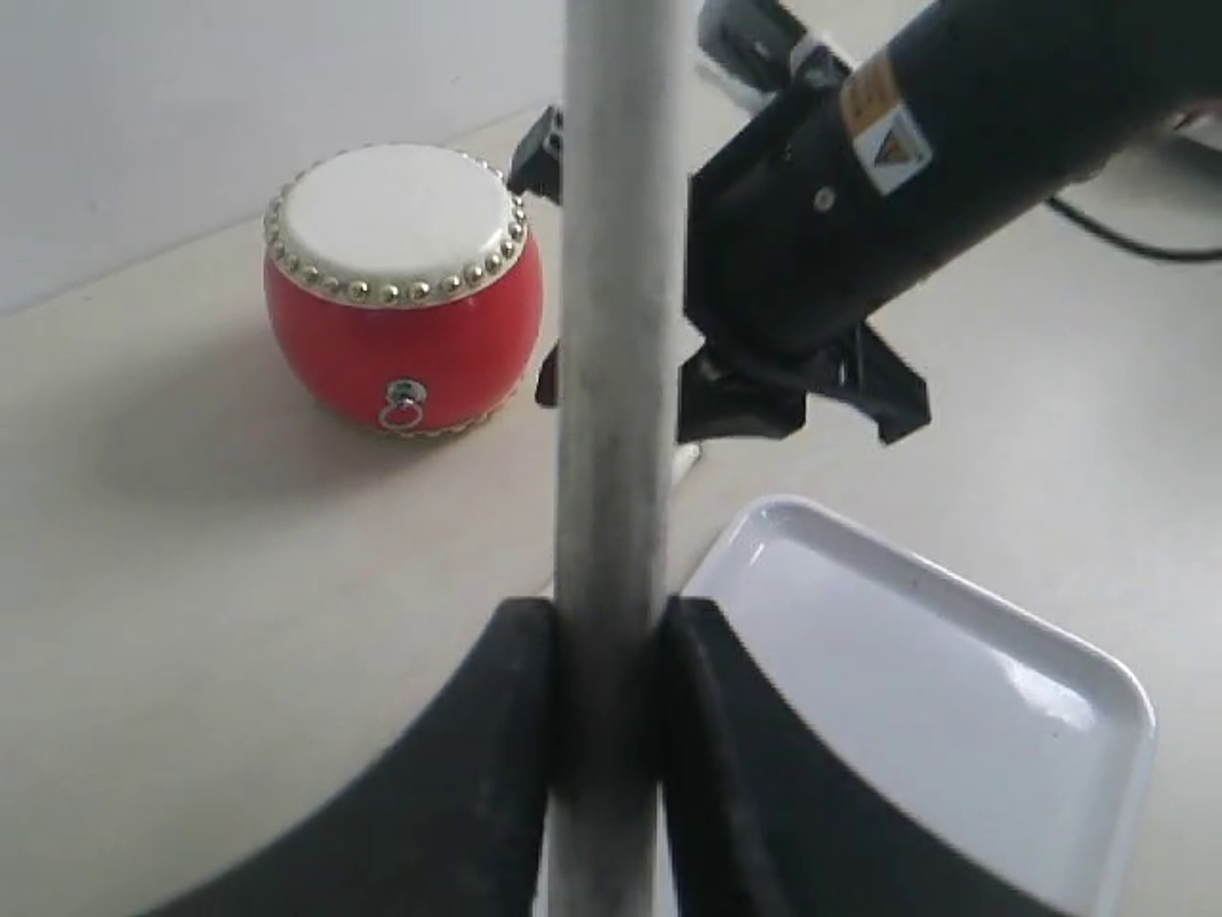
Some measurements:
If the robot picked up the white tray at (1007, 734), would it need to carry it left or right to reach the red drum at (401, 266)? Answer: left
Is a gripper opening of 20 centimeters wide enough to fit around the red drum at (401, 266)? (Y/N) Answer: Y
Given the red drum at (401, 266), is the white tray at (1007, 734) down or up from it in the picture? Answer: down
